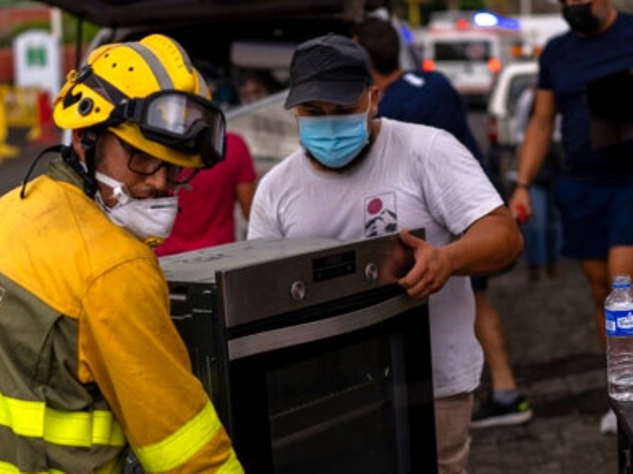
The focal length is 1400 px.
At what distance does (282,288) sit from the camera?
293cm

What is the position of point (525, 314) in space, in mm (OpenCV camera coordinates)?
(1364, 508, 9117)

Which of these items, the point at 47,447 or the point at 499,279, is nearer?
the point at 47,447

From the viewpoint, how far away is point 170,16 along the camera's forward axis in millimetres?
7601

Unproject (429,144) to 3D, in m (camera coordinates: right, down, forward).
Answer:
(0.30, -0.25, 3.75)

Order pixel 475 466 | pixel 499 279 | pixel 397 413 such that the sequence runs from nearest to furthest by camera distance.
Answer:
pixel 397 413, pixel 475 466, pixel 499 279

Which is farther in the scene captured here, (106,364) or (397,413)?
(397,413)

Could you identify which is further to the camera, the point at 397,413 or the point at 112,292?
the point at 397,413

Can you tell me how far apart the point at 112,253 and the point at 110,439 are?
1.24 ft

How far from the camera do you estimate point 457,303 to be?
3861 mm

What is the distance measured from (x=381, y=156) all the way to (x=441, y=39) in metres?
35.4

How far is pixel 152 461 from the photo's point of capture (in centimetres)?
269

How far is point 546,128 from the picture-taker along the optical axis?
6.12 m

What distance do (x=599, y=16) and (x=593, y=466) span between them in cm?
184

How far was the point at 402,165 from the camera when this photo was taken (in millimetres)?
3769

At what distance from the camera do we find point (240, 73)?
28.7 ft

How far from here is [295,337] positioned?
295cm

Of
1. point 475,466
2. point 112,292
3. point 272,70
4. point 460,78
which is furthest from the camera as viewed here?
point 460,78

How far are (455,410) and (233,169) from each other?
8.65ft

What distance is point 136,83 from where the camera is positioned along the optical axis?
2715mm

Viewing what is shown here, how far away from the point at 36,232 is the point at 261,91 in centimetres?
522

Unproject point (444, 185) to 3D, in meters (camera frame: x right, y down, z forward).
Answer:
(0.34, -0.14, 3.72)

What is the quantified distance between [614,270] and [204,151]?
10.6 ft
